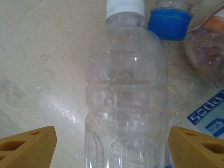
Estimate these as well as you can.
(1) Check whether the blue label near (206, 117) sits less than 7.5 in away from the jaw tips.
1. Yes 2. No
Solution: 1.
